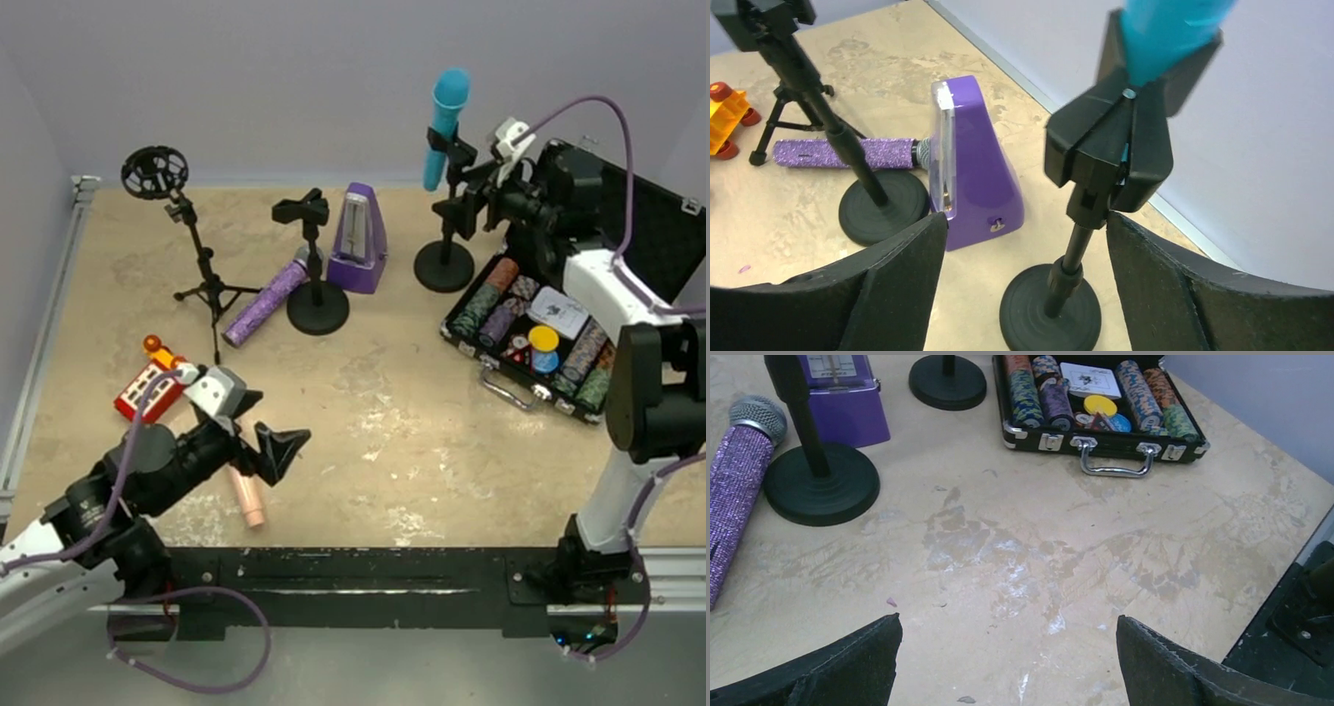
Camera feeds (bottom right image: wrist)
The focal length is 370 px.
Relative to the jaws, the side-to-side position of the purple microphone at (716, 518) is 26 centimeters to the left.
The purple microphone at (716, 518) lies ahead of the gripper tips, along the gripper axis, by 15 centimeters.
